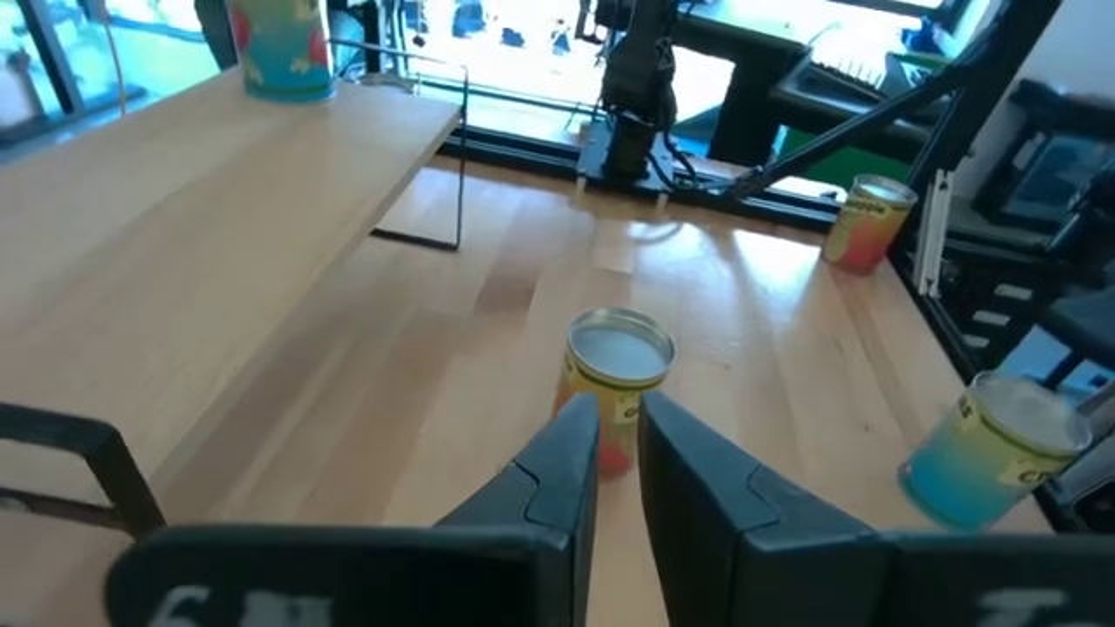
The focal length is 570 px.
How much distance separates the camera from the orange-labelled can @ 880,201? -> Somewhere near 61.2 cm.
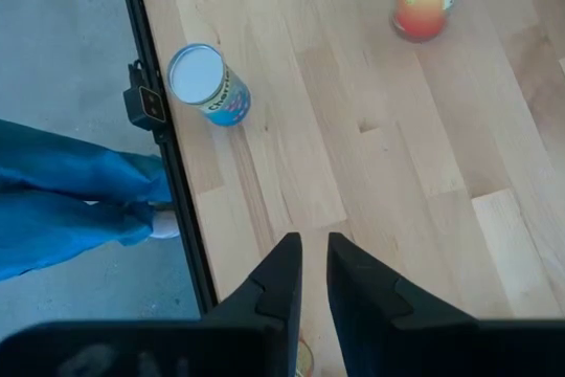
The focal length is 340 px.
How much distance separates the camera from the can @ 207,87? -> Somewhere near 36.2 cm.
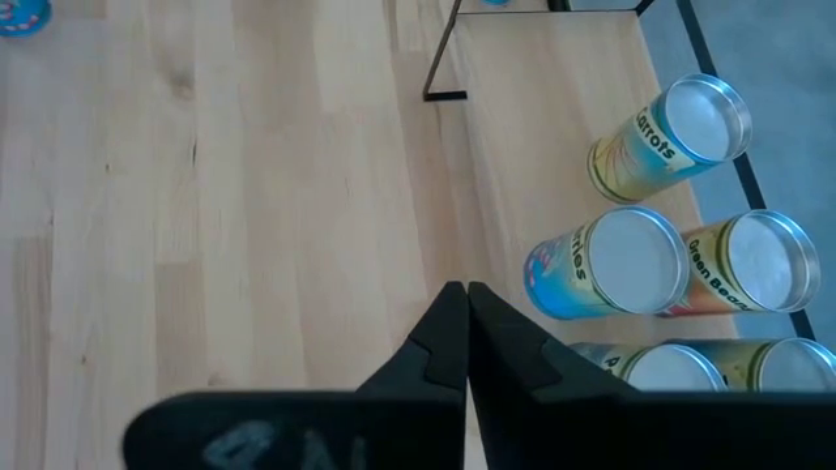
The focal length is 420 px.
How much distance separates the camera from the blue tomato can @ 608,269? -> Somewhere near 25.5 cm.
